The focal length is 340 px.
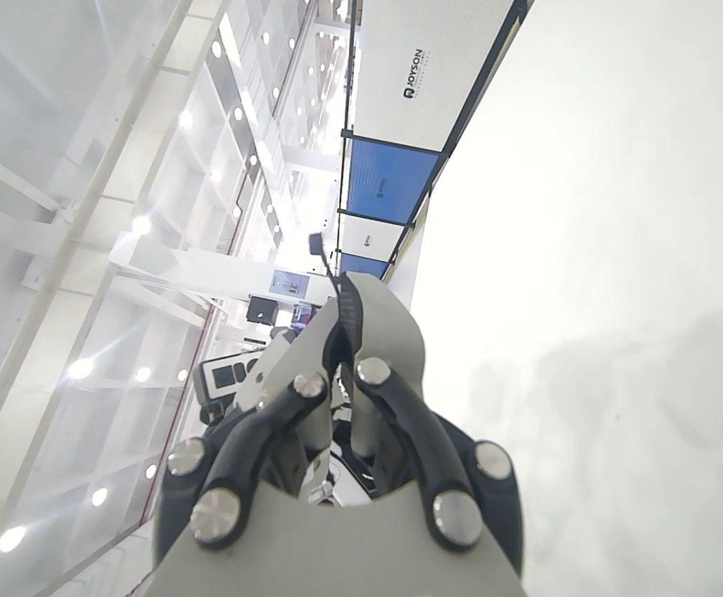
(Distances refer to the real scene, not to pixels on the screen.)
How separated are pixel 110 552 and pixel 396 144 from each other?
8.662m

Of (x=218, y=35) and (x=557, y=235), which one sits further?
(x=218, y=35)

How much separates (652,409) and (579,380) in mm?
42

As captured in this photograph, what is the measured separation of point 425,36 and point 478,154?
221.0 centimetres

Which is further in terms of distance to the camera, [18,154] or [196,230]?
[196,230]

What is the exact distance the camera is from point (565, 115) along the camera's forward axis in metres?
0.247

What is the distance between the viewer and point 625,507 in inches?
5.41

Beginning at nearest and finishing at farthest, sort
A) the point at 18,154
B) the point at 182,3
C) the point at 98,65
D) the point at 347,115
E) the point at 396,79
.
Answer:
the point at 396,79, the point at 347,115, the point at 18,154, the point at 98,65, the point at 182,3

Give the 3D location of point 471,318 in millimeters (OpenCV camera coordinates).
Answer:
(118, 21, 341)

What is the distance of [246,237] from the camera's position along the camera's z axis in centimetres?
709.7

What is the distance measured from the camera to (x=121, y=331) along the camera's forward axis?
541.9cm

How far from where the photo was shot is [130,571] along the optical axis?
597.1cm

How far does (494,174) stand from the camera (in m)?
0.361

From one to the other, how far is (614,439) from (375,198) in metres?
3.473

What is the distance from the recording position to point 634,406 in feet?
0.479

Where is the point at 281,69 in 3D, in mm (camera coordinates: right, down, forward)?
(-1837, -5325, 7236)

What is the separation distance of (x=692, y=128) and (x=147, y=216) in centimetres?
678.8

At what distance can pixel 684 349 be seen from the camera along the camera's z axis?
0.431 feet

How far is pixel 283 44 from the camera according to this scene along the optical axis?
7.227 m

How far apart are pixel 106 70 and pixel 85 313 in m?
3.775

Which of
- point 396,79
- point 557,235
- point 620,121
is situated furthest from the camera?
point 396,79

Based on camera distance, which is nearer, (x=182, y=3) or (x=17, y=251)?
(x=17, y=251)

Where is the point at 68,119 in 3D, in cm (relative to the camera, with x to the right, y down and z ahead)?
(-426.3, -260.8, 434.4)
